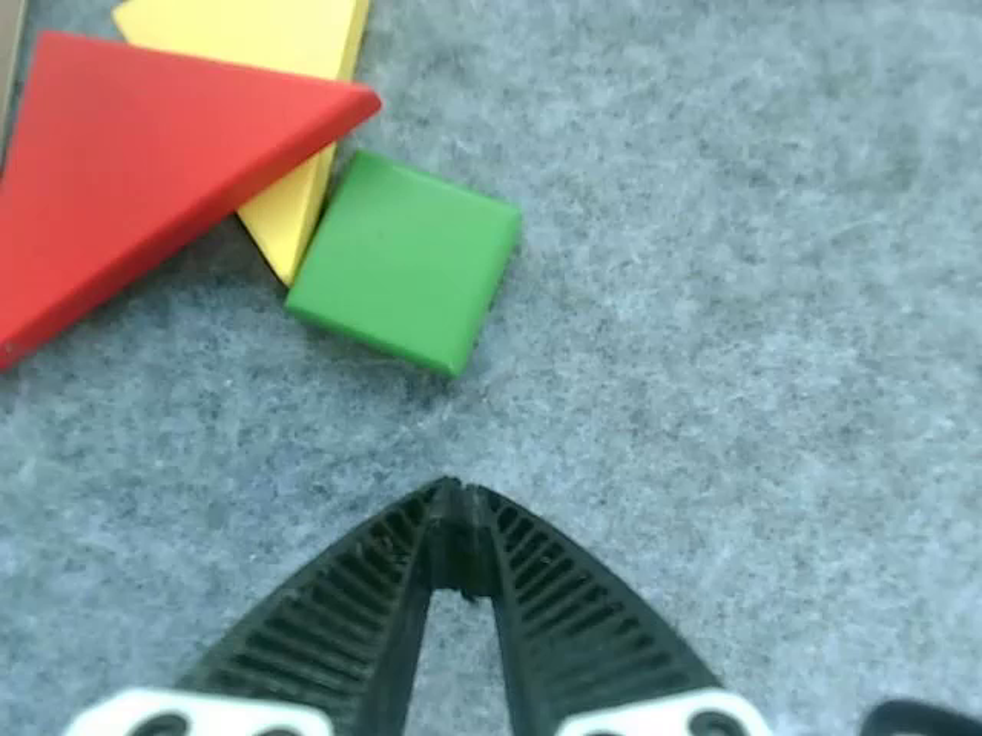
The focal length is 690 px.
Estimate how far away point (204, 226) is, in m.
0.128
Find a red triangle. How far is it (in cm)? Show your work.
Location: (138, 146)
Edges: (49, 32), (193, 238)
Size in pixels = √((193 - 49)² + (238 - 32)²) = 251 px
Real size ≈ 4.8 cm
Depth = focal length × real size / size in pixels = 690 × 4.8 / 251 = 13.2 cm
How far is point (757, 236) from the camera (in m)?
0.141
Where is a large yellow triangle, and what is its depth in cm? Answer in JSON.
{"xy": [301, 37], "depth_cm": 13.8}
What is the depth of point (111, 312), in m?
0.138
